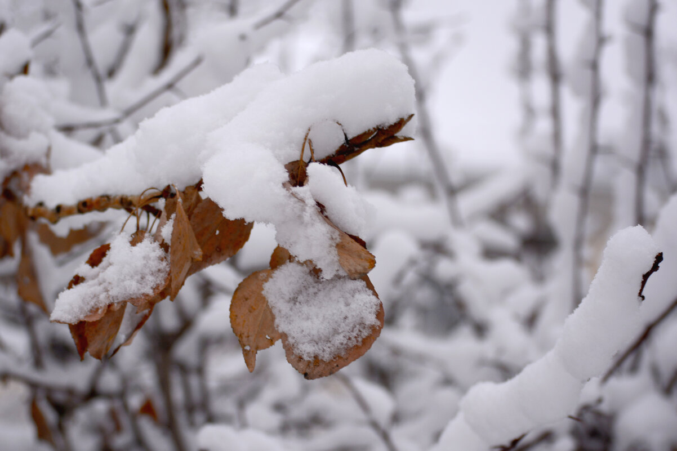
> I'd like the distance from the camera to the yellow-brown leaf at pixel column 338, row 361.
Around 18.6 centimeters
